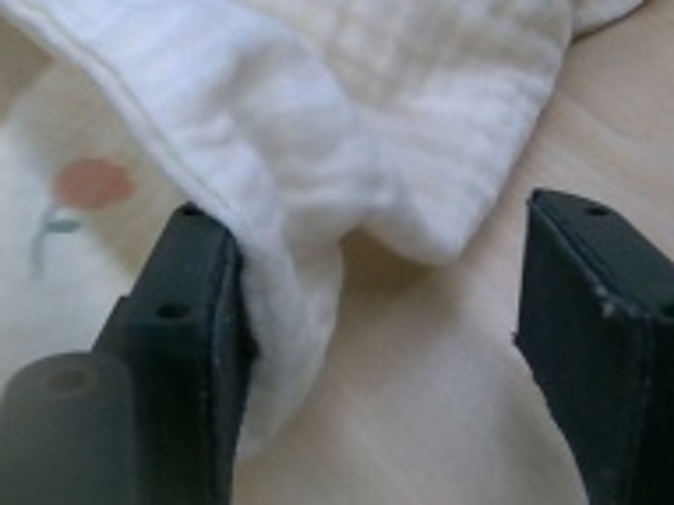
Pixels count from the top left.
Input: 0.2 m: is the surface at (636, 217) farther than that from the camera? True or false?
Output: false
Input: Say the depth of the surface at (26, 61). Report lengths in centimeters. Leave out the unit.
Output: 17.5
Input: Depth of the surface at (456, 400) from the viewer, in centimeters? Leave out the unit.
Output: 12.8
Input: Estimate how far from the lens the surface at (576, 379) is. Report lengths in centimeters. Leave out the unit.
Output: 8.6
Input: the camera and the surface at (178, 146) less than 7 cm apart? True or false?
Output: false
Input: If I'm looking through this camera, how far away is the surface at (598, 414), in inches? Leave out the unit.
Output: 3.2
